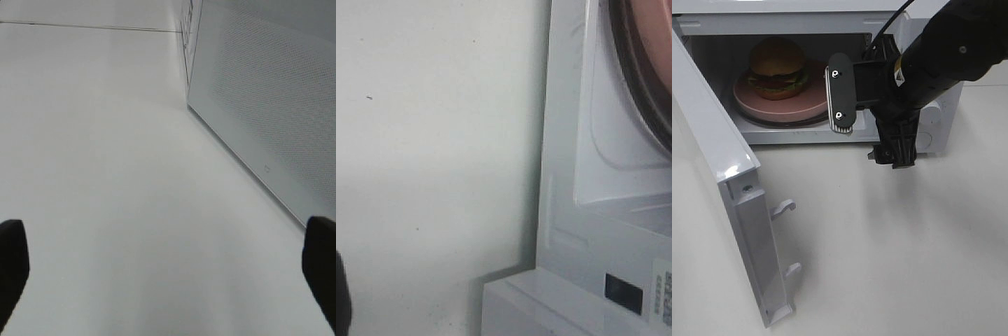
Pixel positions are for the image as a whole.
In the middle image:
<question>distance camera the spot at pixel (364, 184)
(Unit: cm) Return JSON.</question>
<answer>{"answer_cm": 22.0}</answer>
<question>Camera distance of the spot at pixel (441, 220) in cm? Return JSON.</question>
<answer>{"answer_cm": 24.7}</answer>
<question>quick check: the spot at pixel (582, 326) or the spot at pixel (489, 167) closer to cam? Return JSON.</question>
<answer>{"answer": "spot at pixel (582, 326)"}</answer>
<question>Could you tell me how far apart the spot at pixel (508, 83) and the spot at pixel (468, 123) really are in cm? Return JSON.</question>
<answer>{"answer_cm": 3.1}</answer>
